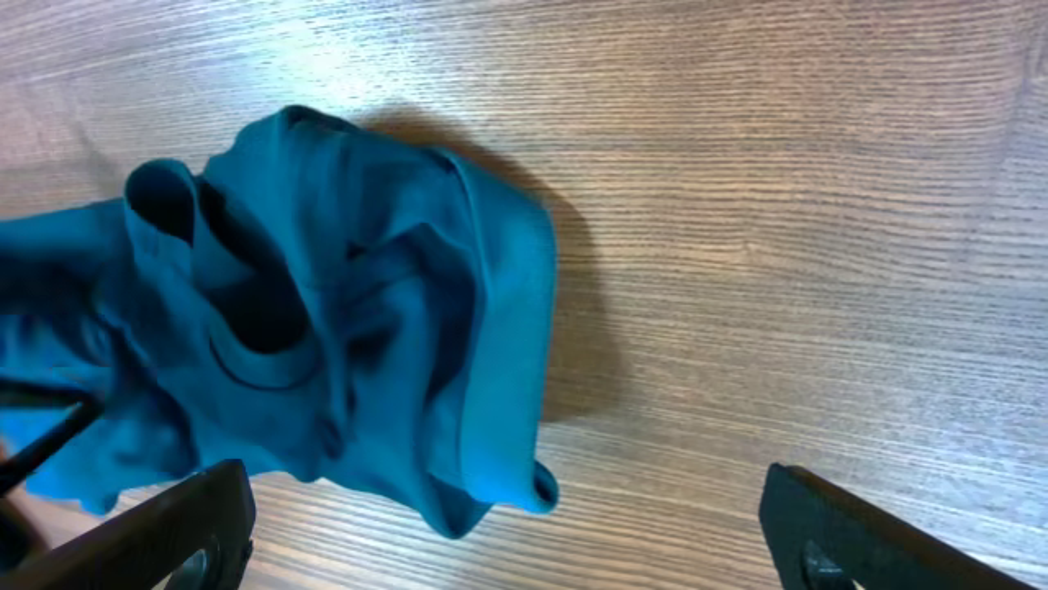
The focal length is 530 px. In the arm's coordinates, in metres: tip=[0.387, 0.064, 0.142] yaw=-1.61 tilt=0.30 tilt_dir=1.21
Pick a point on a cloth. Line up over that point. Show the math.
Cloth: pixel (380, 317)
Going straight down, the gripper lands at: (620, 263)
Gap right in the picture ≈ -0.095 m
Gap up in the picture ≈ -0.021 m
Picture right, in the arm's axes = (cos(yaw), sin(yaw)) = (cos(-1.61), sin(-1.61)) = (-0.039, -0.999)
Picture up, in the arm's axes = (-sin(yaw), cos(yaw)) = (0.999, -0.039)
Move = gap right × picture right + gap up × picture up = -0.095 × (-0.039, -0.999) + (-0.021) × (0.999, -0.039) = (-0.017, 0.096) m
Goal = tip + move = (0.387, 0.064) + (-0.017, 0.096) = (0.370, 0.160) m
Length of the move = √((-0.017)² + 0.096²) = 0.097 m
Lined up already (within 0.02 m)? 0.097 ≥ 0.02, so no
